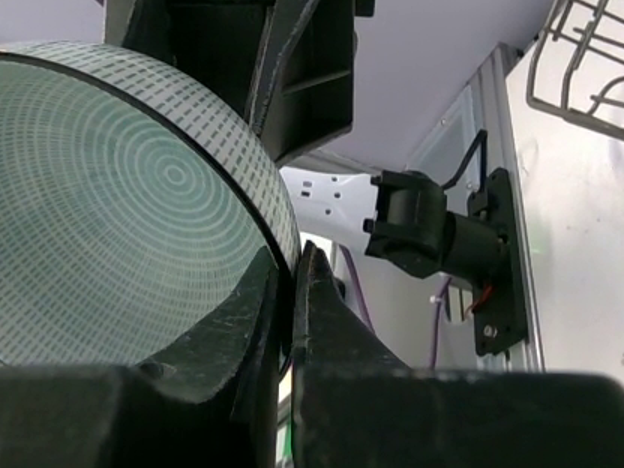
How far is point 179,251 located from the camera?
19.0 centimetres

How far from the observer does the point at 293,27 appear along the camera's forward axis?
0.189 m

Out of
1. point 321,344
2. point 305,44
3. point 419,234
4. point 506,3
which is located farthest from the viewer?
point 506,3

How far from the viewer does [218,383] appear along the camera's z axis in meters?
0.067

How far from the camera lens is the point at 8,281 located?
18.1 centimetres

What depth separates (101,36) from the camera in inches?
31.02

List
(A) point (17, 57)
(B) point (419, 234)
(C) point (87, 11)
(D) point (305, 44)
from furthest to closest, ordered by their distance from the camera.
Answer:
(C) point (87, 11), (B) point (419, 234), (D) point (305, 44), (A) point (17, 57)

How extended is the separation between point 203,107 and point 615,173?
1.474 ft

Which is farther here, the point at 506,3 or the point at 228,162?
the point at 506,3

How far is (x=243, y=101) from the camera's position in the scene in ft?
0.804

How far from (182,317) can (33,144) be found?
0.069 m

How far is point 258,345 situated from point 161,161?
0.335 feet

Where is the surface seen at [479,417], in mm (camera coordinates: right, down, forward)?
(9, 10, 33)

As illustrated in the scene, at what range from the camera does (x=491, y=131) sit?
2.313 feet

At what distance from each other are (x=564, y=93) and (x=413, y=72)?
348 mm

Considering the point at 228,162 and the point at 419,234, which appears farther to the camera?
the point at 419,234

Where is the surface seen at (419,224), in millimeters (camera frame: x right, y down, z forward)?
(98, -10, 540)

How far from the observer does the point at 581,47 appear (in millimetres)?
465

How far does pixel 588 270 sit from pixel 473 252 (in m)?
0.117

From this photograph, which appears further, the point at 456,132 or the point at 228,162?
the point at 456,132

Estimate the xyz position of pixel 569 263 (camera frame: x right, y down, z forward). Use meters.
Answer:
(0.221, 0.025, 0.509)

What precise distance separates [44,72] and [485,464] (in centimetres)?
14.2

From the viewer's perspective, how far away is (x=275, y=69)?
0.183 metres
